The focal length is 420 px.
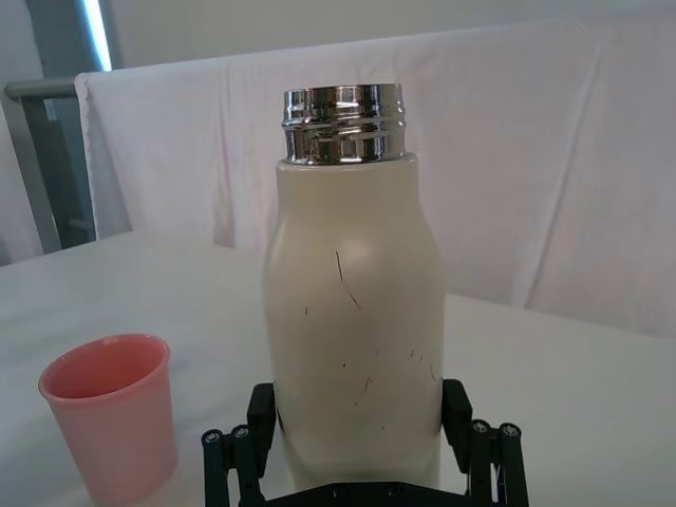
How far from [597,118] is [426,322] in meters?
0.413

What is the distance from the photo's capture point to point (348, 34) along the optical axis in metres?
0.793

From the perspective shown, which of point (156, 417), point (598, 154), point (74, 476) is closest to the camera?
point (156, 417)

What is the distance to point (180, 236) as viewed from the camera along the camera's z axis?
0.849m

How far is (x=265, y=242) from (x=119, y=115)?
419 millimetres

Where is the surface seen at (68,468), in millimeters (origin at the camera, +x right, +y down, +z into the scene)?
(-181, 138, 273)

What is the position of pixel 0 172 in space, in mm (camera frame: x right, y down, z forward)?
(-863, -221, 1043)

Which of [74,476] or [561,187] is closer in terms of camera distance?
[74,476]

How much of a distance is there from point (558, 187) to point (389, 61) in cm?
25.9

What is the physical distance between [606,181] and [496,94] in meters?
0.152

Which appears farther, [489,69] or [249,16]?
[249,16]

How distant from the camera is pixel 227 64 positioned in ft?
2.179

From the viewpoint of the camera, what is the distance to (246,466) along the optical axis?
5.49 inches

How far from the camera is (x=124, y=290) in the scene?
0.551 m

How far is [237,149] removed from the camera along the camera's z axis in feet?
2.297

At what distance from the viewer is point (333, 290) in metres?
0.124

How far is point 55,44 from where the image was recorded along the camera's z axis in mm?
1072

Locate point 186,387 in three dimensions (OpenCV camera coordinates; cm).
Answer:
(-13.3, 10.9, 35.5)

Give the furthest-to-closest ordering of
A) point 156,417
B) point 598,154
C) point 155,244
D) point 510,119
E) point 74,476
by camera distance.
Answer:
point 155,244 → point 510,119 → point 598,154 → point 74,476 → point 156,417

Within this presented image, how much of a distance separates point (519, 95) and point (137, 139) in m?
0.708

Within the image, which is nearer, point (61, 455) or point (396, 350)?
point (396, 350)

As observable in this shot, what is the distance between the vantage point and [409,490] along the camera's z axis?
0.128 meters

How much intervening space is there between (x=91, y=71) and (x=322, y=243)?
1.356m
